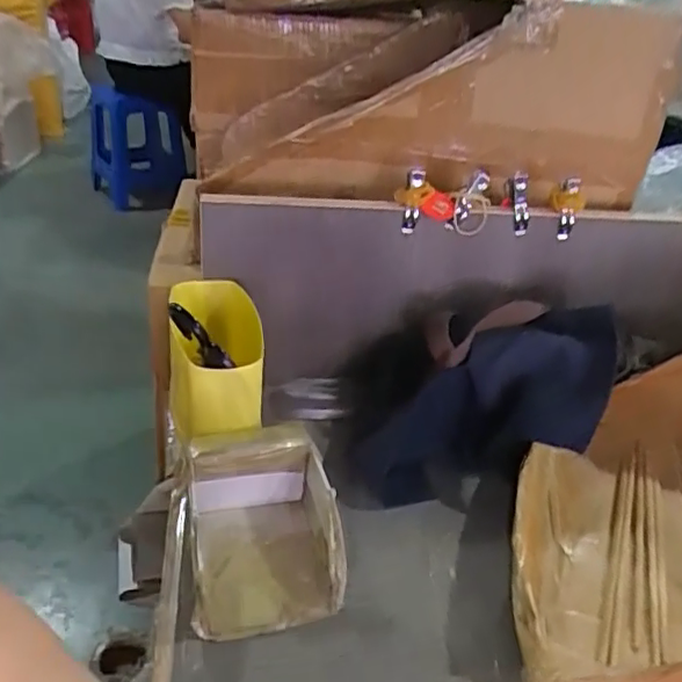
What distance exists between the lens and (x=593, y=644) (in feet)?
1.50

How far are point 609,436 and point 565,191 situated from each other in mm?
243

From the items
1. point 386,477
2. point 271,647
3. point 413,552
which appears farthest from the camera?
point 386,477

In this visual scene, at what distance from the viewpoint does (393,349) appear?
687 millimetres

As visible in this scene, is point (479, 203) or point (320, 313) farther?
point (320, 313)

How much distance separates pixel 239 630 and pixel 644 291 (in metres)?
0.52

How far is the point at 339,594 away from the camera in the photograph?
45.9cm

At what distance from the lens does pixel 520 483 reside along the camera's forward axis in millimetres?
536

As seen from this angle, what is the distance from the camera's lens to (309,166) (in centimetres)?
65.5

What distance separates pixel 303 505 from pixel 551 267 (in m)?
0.34

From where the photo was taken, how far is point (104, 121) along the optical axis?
2046 millimetres

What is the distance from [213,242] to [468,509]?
357mm

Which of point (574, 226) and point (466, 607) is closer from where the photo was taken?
point (466, 607)

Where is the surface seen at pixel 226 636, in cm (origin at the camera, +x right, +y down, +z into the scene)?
(-7.6, 19.7, 44.1)

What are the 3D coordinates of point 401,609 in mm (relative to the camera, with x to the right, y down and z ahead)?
(43, 190, 468)

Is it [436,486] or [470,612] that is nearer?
[470,612]

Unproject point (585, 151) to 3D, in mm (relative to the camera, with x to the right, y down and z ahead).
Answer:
(278, -216, 753)

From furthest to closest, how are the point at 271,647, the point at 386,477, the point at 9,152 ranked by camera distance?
the point at 9,152, the point at 386,477, the point at 271,647

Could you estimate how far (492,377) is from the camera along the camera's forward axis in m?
0.58

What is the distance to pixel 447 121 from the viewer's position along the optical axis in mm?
715

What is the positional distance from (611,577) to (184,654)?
31.7cm

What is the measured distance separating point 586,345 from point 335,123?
1.055 feet

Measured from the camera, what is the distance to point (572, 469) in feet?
1.96
